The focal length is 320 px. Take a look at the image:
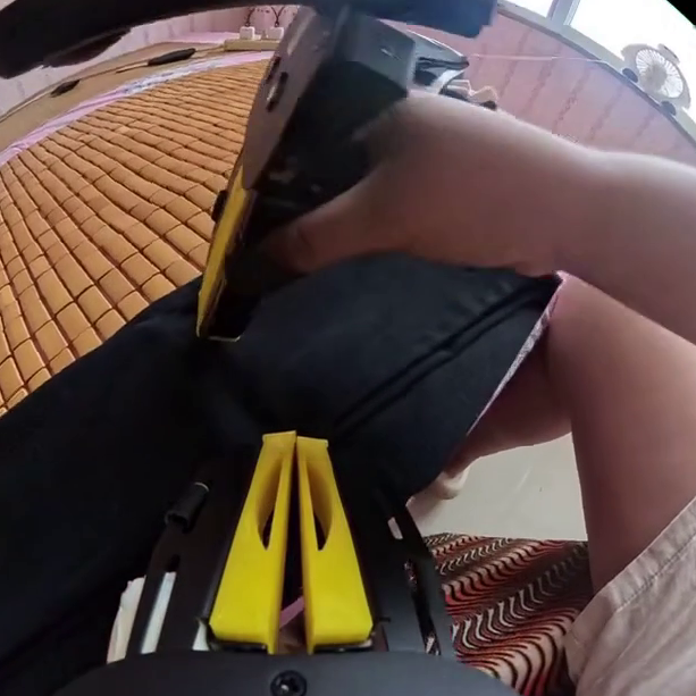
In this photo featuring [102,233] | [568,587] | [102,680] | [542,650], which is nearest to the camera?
[102,680]

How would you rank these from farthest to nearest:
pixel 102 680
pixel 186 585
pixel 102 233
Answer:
pixel 102 233, pixel 186 585, pixel 102 680

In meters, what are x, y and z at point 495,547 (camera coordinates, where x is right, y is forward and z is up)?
(0.232, 0.386, -0.276)

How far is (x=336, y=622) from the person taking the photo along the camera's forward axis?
0.049 metres

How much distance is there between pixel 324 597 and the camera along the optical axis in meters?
0.055

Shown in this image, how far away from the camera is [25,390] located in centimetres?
16.4

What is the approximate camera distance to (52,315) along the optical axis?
0.203 meters

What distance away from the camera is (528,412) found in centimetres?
39.7

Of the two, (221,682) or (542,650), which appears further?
(542,650)

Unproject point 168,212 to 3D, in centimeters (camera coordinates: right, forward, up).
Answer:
(-16.9, 28.0, 14.5)

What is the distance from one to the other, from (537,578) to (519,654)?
4.52 inches

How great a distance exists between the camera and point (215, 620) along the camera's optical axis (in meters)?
0.045

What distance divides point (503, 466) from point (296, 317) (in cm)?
80.6

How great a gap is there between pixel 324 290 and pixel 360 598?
199mm

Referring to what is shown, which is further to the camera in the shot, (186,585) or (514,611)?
(514,611)

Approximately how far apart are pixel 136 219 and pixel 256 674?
364mm

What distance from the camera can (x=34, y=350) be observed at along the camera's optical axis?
18.3cm

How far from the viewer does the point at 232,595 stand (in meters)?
0.051

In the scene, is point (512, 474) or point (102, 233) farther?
point (512, 474)

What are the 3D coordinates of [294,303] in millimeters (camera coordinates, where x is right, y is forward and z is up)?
(-35, 217, 31)

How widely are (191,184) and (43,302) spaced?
19.2 cm

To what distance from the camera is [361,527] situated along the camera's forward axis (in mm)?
76

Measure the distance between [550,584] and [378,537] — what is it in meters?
0.298
